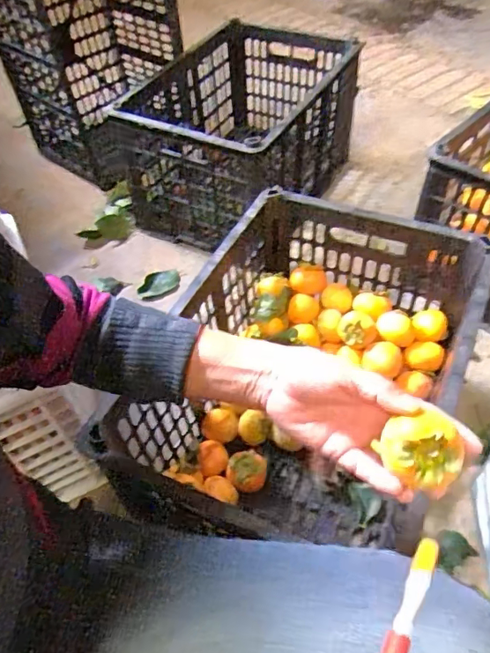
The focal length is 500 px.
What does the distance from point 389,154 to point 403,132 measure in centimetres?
12.2

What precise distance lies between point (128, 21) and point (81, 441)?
1.18 m

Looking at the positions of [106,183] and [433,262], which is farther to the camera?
[106,183]

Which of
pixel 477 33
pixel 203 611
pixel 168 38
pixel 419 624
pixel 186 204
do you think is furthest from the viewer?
pixel 477 33

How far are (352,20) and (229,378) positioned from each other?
1868mm

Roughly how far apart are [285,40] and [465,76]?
630mm

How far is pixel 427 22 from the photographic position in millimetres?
1802

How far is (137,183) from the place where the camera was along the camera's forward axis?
1141mm

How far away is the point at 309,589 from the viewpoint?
346 millimetres

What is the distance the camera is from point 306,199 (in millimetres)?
755

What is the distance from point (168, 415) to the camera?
69.0 centimetres

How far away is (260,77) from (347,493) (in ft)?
3.33

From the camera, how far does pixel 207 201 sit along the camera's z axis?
1039mm

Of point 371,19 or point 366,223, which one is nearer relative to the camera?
point 366,223

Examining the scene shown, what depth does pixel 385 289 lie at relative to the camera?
0.80 m

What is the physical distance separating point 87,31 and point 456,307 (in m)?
1.15

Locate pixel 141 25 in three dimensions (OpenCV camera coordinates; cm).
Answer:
(-26.1, -75.4, 127.5)

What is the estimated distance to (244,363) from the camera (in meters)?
0.41

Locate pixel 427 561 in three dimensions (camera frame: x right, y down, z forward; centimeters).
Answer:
(10.1, 13.0, 27.6)

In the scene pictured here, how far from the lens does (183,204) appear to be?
1.08m

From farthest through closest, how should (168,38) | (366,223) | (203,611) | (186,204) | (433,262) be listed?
(168,38) → (186,204) → (433,262) → (366,223) → (203,611)

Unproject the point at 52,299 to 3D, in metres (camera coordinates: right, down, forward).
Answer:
(-0.144, -0.020, 0.372)

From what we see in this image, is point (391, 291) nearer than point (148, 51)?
Yes
